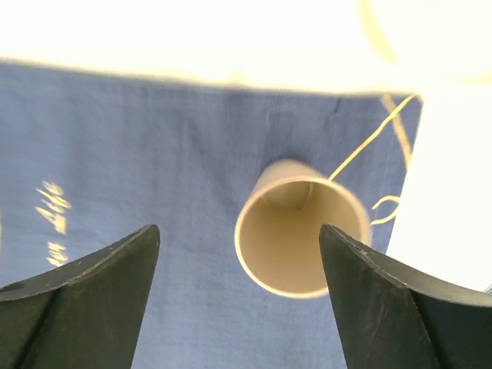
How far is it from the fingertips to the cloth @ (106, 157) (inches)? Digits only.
8.8
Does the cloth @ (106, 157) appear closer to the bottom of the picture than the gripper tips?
no
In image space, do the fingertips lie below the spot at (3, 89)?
yes
